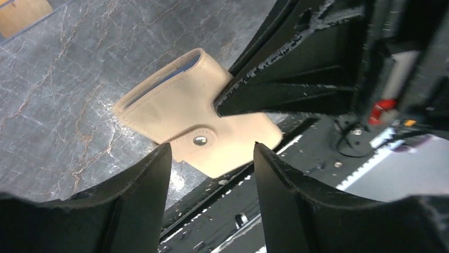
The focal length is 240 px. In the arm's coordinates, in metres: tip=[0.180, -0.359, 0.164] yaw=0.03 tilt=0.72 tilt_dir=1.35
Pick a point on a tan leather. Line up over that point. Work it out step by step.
Tan leather: at (171, 115)
Going straight down, the gripper lands at: (204, 137)
Offset right in the image ≈ -0.023 m
Offset up in the image ≈ 0.019 m
Image right, in the arm's axes = (cos(yaw), sin(yaw)) = (cos(0.03), sin(0.03)) = (1.000, 0.030)
Image up, in the arm's axes = (-sin(yaw), cos(yaw)) = (-0.030, 1.000)
Move = offset right × image right + offset up × image up = -0.023 × (1.000, 0.030) + 0.019 × (-0.030, 1.000) = (-0.024, 0.018) m
New position = tip + move = (0.180, -0.359) + (-0.024, 0.018) = (0.156, -0.341) m
Distance to move = √((-0.024)² + 0.018²) = 0.030 m
Lined up already (within 0.02 m)? 0.030 ≥ 0.02, so no
